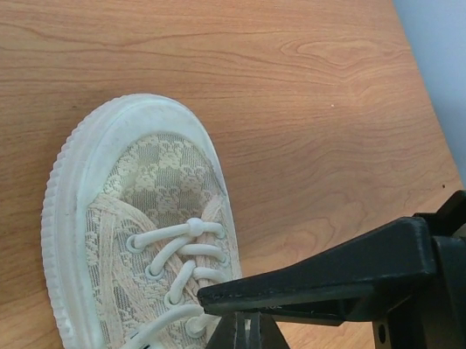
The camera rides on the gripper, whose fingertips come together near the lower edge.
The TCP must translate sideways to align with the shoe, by 2 inches left.
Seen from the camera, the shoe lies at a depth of 6 inches.
